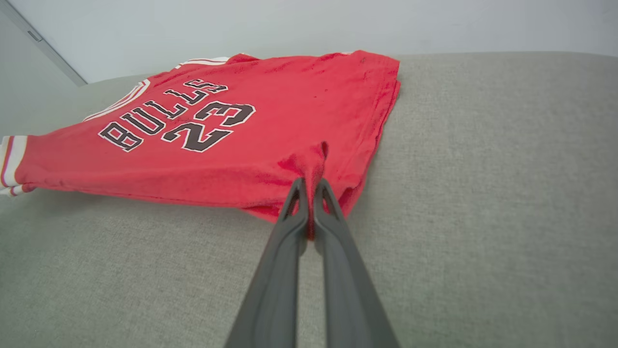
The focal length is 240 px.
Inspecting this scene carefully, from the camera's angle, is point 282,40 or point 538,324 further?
point 282,40

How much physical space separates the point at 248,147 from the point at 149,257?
125 mm

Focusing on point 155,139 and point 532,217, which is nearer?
point 532,217

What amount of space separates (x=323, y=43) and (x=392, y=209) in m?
0.46

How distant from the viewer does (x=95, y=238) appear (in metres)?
0.21

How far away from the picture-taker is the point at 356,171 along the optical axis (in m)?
0.19

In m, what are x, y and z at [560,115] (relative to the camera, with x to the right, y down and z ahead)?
(0.232, -0.051, 0.203)

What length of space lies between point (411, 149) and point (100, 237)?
0.973 ft

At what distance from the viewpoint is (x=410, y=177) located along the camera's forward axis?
18.7 cm

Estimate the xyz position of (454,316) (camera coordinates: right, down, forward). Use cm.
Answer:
(8.3, 8.3, 13.0)

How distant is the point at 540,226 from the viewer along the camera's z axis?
148mm

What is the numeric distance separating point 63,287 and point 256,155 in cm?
20.5

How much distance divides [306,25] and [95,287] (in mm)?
534

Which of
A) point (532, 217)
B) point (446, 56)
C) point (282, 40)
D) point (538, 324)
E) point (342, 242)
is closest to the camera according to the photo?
point (342, 242)

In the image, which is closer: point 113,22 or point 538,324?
point 538,324

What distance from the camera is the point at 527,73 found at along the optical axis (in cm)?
25.2

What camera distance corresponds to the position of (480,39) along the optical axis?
1.410 feet

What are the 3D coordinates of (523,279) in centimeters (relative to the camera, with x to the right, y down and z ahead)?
(12.8, 6.4, 13.3)

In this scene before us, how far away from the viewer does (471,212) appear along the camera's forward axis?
162 millimetres

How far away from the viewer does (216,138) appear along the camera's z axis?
0.797 feet

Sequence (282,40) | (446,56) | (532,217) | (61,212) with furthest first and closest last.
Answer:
(282,40) > (446,56) > (61,212) > (532,217)

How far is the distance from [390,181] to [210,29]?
579 millimetres

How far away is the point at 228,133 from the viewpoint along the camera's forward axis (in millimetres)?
248
